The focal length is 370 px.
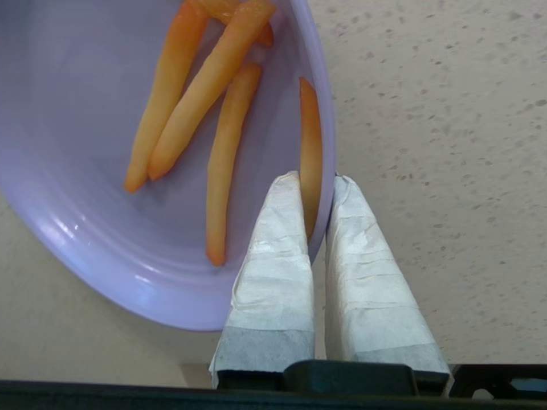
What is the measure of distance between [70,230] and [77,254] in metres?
0.015

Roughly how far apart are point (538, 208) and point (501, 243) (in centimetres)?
2.7

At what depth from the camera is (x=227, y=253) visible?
212 mm

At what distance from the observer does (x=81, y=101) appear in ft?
0.688

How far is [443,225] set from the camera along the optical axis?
0.206 m

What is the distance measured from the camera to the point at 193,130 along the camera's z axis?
0.190m

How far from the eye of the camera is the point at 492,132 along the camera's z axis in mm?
177

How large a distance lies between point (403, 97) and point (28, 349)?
1.103 feet

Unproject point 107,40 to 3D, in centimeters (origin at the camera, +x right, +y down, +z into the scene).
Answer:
(-8.7, -8.6, 19.3)

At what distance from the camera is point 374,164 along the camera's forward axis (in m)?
0.193

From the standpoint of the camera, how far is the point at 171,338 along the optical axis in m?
0.278

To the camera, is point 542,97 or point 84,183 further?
point 84,183

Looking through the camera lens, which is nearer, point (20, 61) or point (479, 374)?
point (20, 61)

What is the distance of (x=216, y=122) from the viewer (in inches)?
7.47

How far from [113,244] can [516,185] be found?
0.233 meters

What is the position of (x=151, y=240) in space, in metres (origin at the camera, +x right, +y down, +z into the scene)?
(-0.075, 0.022, 0.229)
